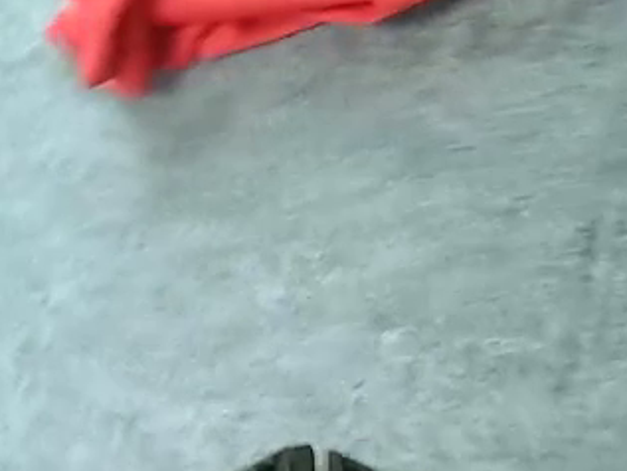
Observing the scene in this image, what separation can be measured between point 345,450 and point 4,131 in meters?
0.218

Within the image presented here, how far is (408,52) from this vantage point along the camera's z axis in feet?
1.081

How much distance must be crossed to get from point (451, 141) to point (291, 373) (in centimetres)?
9.8

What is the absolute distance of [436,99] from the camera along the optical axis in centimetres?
31.9

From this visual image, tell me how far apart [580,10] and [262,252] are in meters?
0.139

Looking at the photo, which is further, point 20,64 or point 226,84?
point 20,64

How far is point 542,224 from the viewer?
28.8cm

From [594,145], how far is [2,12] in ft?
0.926

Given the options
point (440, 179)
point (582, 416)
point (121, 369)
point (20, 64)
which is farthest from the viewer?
point (20, 64)

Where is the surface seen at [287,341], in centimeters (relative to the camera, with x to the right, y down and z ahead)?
(-0.9, 3.8, 31.7)

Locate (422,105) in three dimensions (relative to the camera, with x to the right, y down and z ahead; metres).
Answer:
(0.039, -0.046, 0.321)

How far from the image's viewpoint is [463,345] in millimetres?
288

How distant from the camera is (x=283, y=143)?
1.122 feet

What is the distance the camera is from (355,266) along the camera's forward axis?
0.314 m

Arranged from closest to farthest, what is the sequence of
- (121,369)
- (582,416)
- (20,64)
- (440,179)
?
(582,416)
(440,179)
(121,369)
(20,64)

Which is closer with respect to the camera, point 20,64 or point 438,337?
point 438,337

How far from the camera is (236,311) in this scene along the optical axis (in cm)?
33.0

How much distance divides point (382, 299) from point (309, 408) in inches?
1.79

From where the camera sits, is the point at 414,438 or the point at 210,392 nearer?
the point at 414,438

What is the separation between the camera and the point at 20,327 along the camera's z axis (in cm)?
37.3

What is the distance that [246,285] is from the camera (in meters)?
0.331

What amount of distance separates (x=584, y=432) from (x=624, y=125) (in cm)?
9.9

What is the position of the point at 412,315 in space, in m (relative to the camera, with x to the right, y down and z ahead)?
(0.033, 0.027, 0.299)
